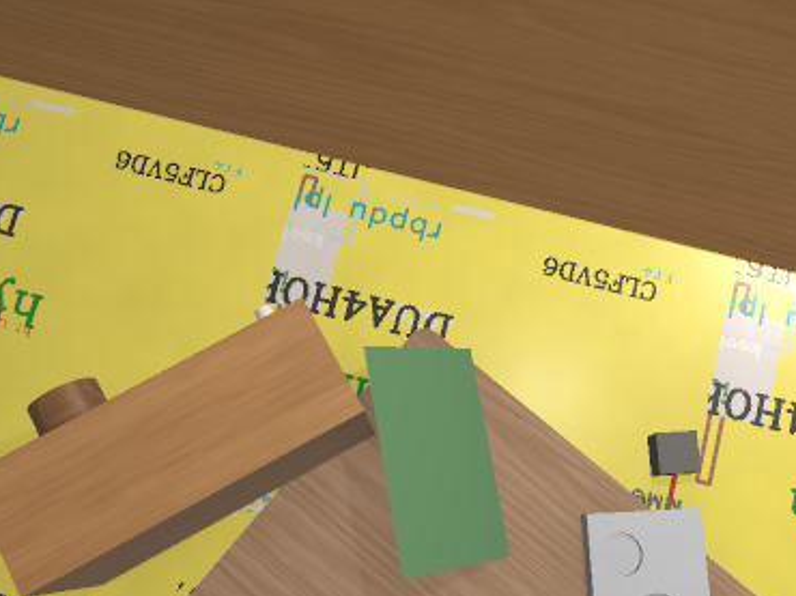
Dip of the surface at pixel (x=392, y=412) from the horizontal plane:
49°
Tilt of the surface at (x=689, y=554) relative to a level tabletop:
0°
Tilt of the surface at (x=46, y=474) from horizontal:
0°
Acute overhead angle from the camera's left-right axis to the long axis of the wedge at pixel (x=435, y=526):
80°
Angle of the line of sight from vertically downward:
13°
